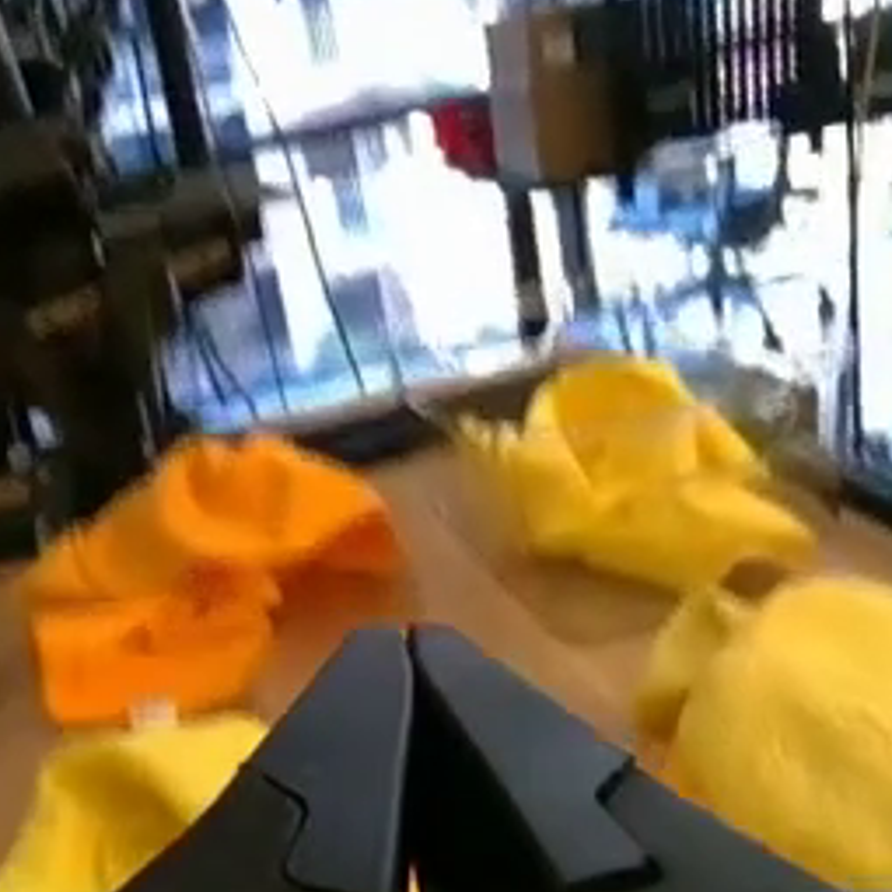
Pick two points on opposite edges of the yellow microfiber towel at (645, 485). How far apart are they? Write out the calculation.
Actual size ≈ 11.6 cm
Edges: (544, 555), (731, 427)
Apparent size = √((731 - 544)² + (555 - 427)²) = 227 px
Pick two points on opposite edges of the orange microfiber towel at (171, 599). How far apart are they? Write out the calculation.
Actual size ≈ 18.9 cm
Edges: (46, 698), (338, 468)
Apparent size = √((338 - 46)² + (698 - 468)²) = 372 px
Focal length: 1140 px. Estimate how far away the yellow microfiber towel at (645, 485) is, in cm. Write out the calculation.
Distance = focal length · actual size / apparent size = 1140 · 11.6 / 227 = 58.3 cm
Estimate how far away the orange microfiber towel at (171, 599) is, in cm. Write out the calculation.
Distance = focal length · actual size / apparent size = 1140 · 18.9 / 372 = 57.9 cm
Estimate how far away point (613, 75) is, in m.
2.622
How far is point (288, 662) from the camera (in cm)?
55.1
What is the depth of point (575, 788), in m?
0.071
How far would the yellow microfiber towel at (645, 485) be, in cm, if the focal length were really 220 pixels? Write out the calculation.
Distance = focal length · actual size / apparent size = 220 · 11.6 / 227 = 11.2 cm
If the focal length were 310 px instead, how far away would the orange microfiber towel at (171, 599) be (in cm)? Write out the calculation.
Distance = focal length · actual size / apparent size = 310 · 18.9 / 372 = 15.8 cm
